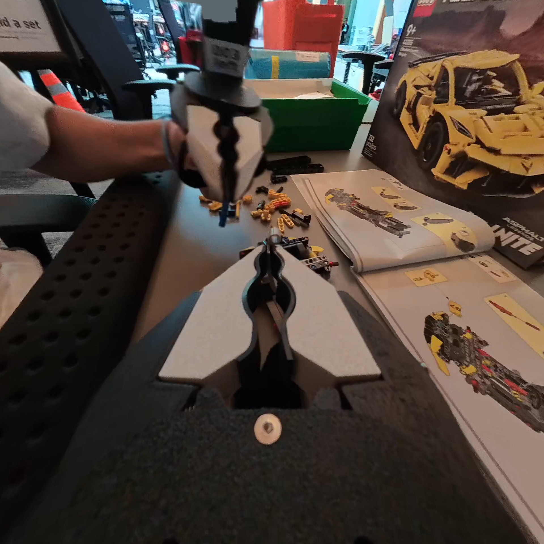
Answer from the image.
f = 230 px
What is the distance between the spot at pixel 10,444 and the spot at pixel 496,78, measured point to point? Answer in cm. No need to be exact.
57

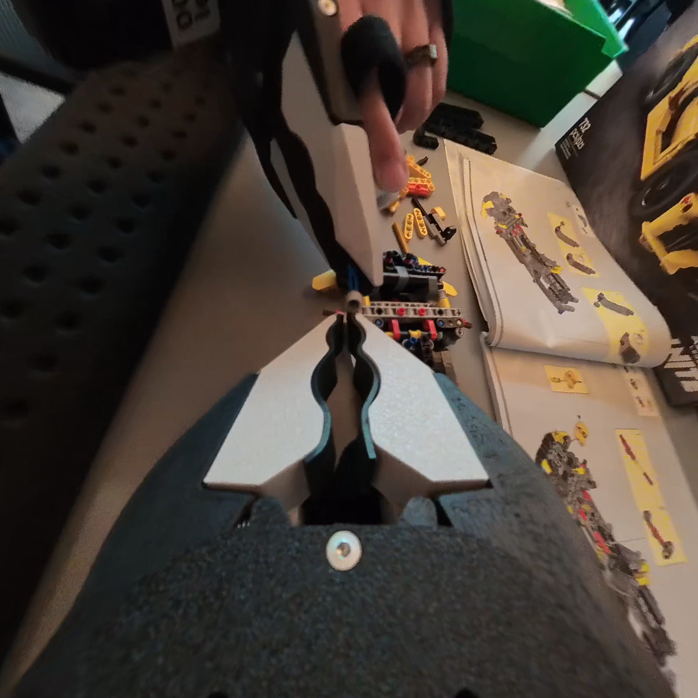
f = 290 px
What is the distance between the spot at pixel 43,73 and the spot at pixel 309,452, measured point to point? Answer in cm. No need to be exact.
39

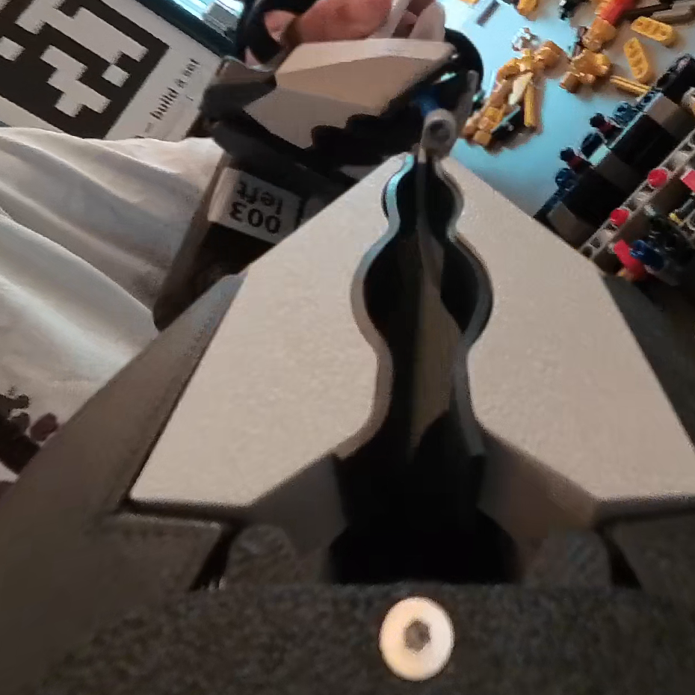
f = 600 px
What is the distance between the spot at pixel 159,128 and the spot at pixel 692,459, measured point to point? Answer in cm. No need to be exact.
72

